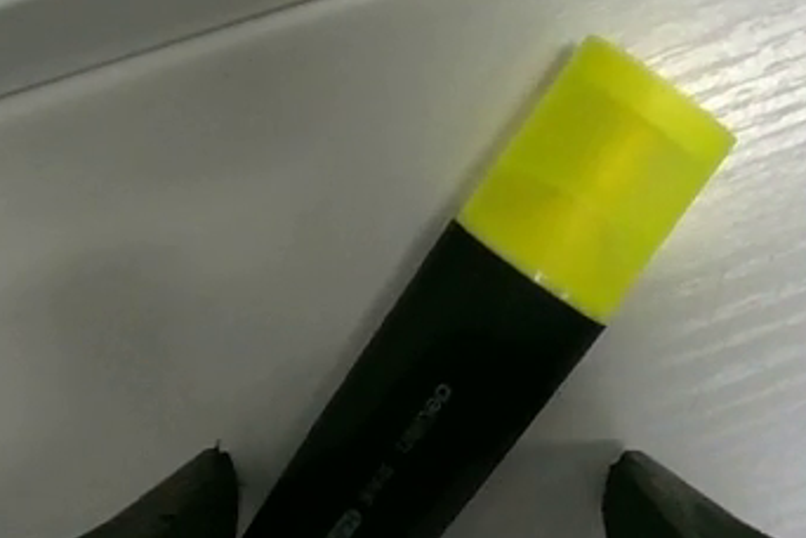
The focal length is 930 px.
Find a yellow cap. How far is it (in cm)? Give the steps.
Pixel: (613, 154)
Opposite edges: (527, 275), (665, 81)
Size in pixels = sqrt((665 - 527)^2 + (275 - 81)^2) = 238 px
Real size ≈ 3.2 cm
Depth = focal length * real size / size in pixels = 930 * 3.2 / 238 = 12.5 cm
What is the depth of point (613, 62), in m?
0.127
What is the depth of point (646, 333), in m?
0.144
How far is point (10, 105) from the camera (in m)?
0.140
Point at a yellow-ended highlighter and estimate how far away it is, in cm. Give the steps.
Pixel: (524, 279)
Opposite edges: (392, 311), (535, 415)
Size in pixels = sqrt((535 - 392)^2 + (415 - 311)^2) = 177 px
Real size ≈ 2.6 cm
Depth = focal length * real size / size in pixels = 930 * 2.6 / 177 = 13.7 cm
